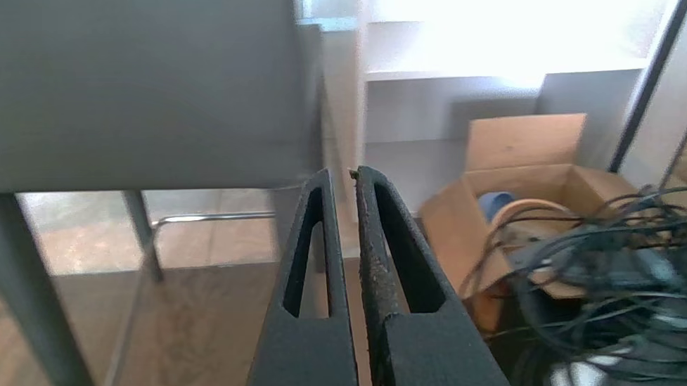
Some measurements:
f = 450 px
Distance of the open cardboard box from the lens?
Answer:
100.4 cm
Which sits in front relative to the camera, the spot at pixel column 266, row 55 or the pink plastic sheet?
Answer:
There isn't a pink plastic sheet in this view.
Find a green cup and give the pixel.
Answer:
I don't see the green cup anywhere in the frame.
